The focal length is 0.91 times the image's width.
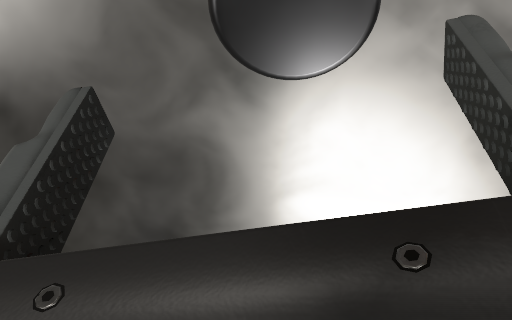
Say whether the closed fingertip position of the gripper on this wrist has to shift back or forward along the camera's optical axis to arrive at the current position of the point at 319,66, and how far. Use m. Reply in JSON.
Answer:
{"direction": "forward", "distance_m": 0.034}

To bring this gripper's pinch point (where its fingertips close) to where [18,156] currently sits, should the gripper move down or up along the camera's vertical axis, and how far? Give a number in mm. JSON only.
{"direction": "down", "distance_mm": 24}

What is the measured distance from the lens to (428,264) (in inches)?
2.26

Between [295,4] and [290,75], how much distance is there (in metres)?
0.029

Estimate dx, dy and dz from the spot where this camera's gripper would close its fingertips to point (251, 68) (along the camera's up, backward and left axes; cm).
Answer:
(1.1, -3.6, 0.5)

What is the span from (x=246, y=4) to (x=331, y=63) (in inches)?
1.59

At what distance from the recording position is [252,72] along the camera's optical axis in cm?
24.3

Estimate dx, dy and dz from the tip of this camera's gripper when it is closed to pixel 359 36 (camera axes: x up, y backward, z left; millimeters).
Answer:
(21, -26, -36)

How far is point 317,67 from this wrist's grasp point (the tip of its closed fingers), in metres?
0.042

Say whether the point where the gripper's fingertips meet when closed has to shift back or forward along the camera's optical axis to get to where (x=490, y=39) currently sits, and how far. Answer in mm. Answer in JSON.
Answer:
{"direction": "back", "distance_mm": 30}

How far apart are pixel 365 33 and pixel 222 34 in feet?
0.177

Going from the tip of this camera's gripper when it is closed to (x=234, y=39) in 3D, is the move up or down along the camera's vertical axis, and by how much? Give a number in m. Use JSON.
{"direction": "up", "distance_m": 0.021}

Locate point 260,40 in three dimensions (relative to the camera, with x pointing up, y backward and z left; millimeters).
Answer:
(46, -178, -2)

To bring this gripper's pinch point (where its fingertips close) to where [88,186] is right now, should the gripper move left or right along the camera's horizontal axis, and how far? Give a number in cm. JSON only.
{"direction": "left", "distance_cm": 5.3}

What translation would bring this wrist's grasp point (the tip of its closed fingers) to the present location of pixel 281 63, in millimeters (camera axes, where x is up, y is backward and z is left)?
(13, -34, -7)

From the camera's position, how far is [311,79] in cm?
24.5

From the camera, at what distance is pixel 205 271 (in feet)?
0.211

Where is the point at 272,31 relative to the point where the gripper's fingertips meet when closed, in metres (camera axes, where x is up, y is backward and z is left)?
(0.023, -0.025, -0.003)

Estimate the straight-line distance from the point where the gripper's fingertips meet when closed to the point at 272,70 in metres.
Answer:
0.037

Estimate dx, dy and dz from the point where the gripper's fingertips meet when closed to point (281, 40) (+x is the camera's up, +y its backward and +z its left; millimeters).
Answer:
(20, -28, -7)
